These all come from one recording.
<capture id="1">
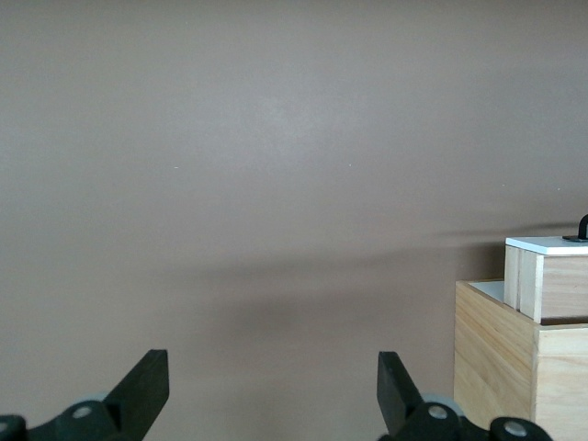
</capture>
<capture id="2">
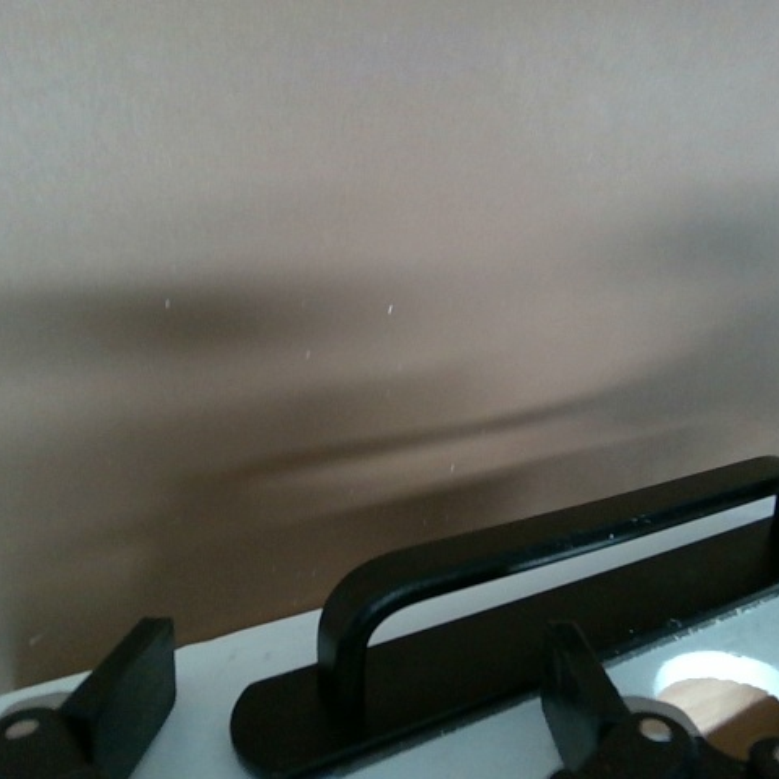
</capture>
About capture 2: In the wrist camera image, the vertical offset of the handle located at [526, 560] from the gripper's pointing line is 0.021 m up.
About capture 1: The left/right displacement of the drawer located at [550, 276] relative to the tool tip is 0.316 m right.
